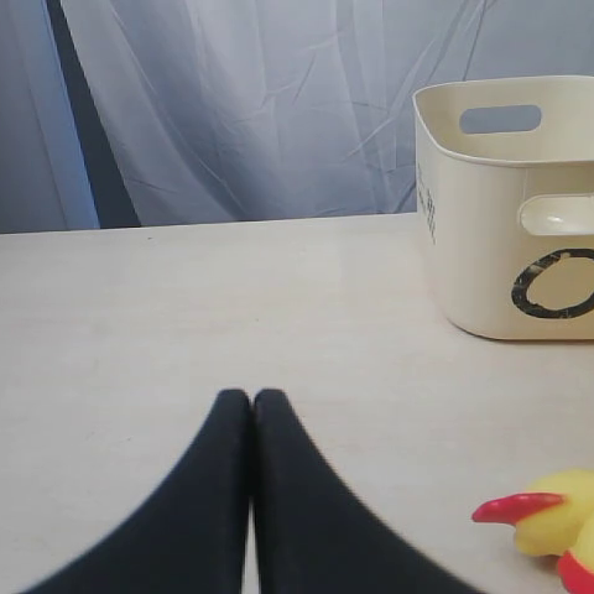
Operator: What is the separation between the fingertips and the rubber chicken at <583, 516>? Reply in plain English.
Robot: That's about 8.5 inches.
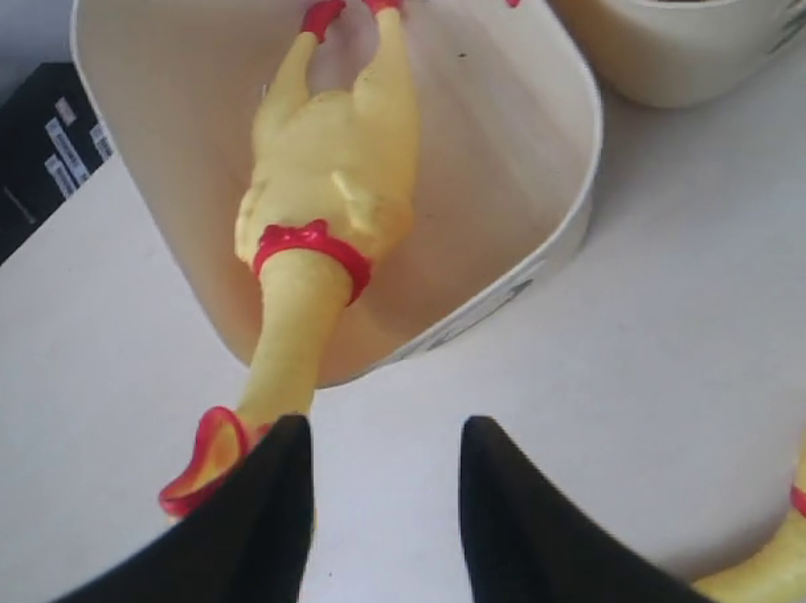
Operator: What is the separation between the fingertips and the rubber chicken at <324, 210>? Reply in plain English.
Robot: That's about 6.7 inches.
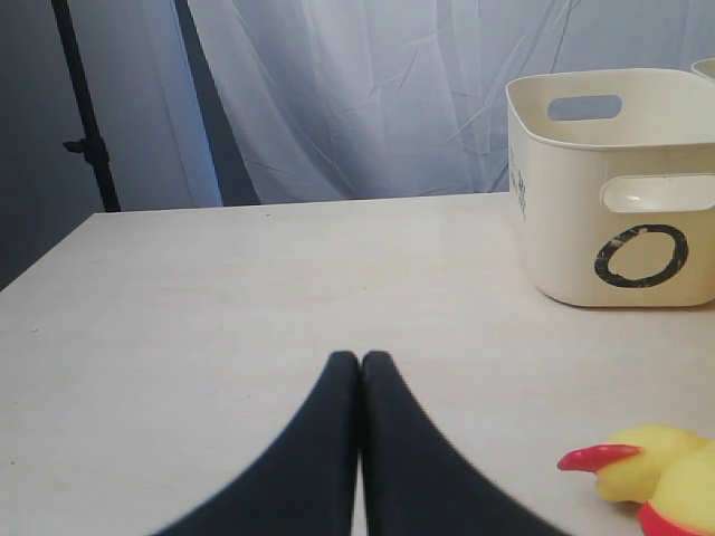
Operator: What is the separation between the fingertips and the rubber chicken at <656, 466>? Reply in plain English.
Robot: That's about 8.5 inches.
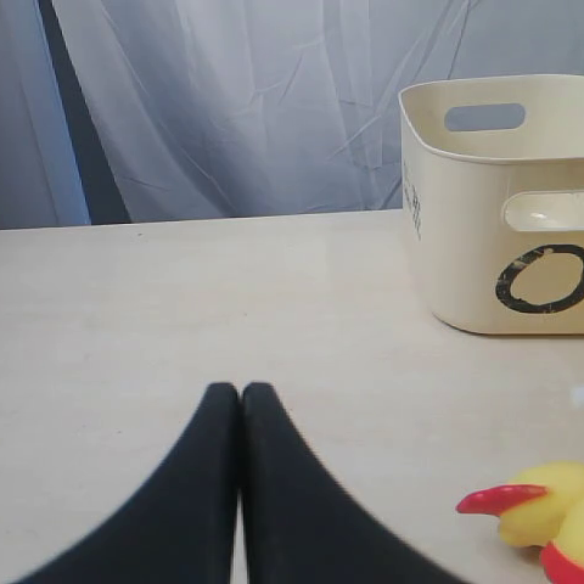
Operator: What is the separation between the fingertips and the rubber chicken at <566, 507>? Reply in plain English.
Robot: That's about 8.5 inches.
